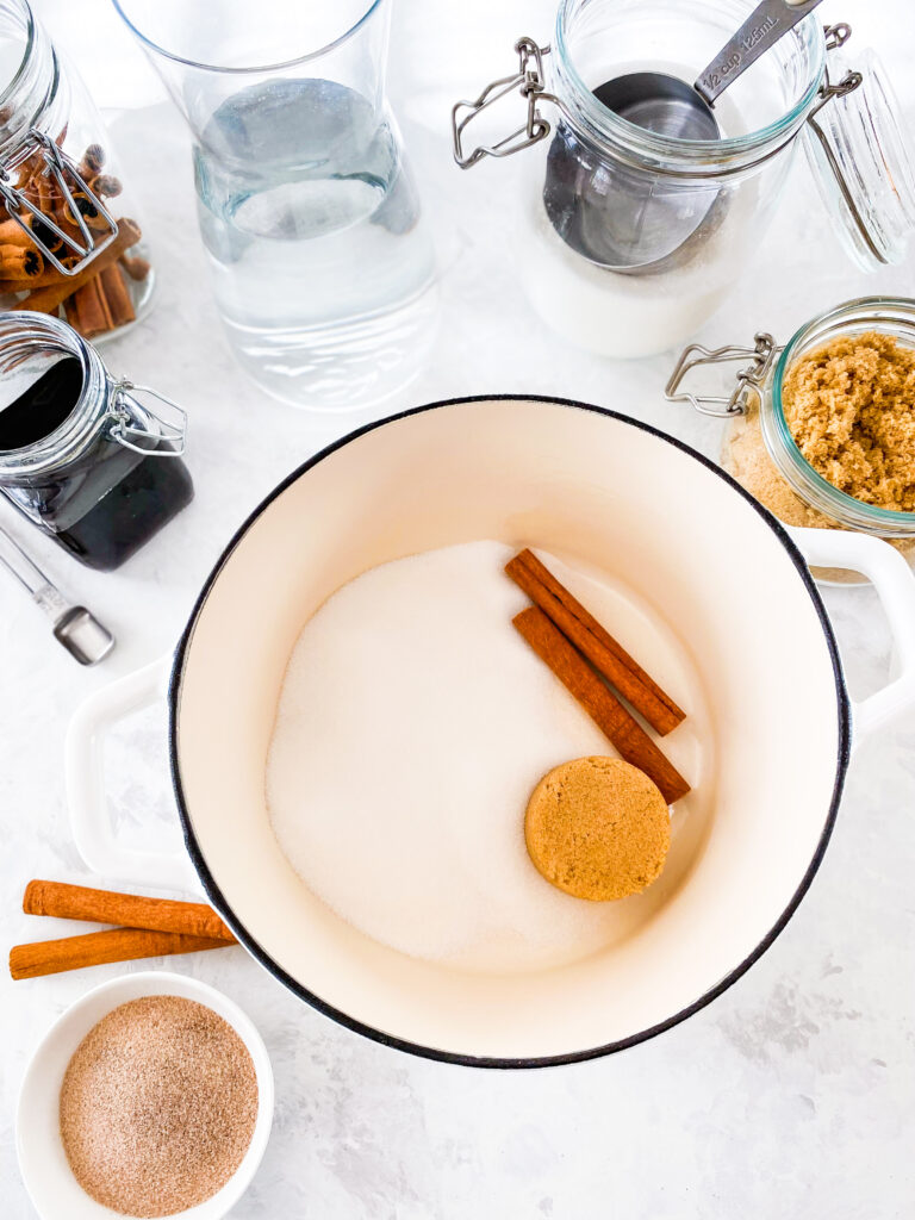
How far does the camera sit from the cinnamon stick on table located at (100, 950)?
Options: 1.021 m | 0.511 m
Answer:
0.511 m
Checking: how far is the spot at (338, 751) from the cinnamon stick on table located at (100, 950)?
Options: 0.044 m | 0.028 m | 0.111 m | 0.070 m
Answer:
0.111 m
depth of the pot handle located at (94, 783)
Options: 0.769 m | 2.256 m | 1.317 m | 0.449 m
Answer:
0.449 m
